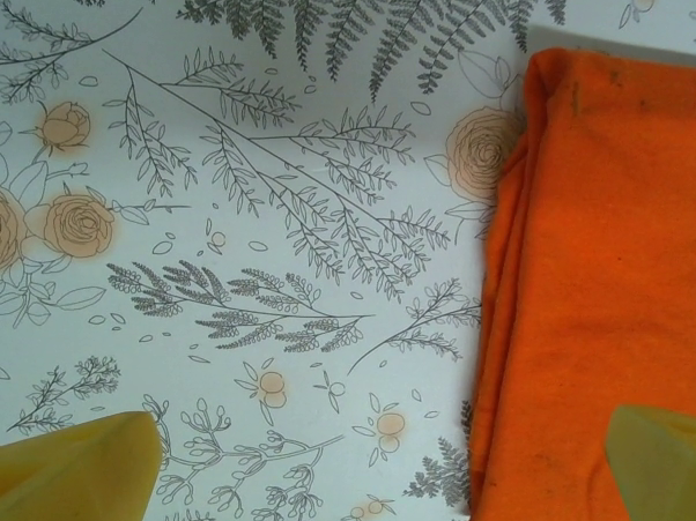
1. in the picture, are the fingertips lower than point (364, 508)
No.
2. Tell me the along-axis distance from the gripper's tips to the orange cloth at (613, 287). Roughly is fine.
4 inches from the fingertips.
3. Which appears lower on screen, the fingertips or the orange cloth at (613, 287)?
The fingertips are lower in the photo.
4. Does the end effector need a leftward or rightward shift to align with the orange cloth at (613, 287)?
Right!
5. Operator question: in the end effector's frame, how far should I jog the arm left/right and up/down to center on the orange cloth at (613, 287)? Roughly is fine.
Move the gripper 4 inches right and 1 inch down.
